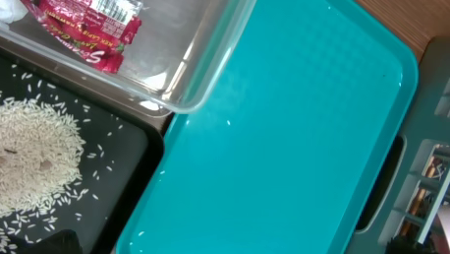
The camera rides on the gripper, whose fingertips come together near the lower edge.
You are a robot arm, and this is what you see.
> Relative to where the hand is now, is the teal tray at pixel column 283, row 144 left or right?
Right.
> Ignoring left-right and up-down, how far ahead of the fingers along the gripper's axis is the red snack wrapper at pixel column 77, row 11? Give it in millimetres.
215 mm.
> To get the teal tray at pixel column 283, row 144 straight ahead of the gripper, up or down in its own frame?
Down.
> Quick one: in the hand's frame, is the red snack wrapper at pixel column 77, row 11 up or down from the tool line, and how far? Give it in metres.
Up by 0.048 m.
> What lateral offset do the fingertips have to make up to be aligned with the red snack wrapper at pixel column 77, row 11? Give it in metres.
Left by 0.134 m.
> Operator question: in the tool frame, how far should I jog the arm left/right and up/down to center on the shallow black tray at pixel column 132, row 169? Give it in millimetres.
Left by 110 mm, down by 111 mm.
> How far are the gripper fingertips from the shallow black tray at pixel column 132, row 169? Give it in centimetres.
26.9 cm.
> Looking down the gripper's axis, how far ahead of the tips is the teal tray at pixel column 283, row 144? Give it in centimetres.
28.9 cm.
